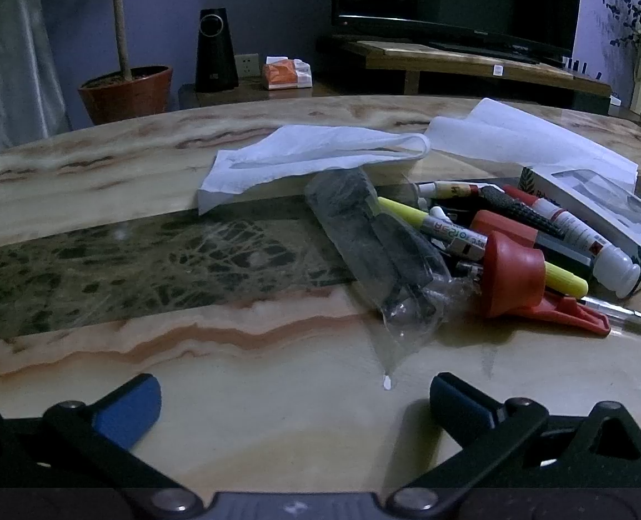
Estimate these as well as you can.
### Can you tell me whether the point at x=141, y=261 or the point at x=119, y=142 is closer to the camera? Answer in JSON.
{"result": "point at x=141, y=261"}

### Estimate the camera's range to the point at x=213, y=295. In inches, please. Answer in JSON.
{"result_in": 7.9}

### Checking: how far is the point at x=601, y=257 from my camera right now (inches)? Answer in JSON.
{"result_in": 8.3}

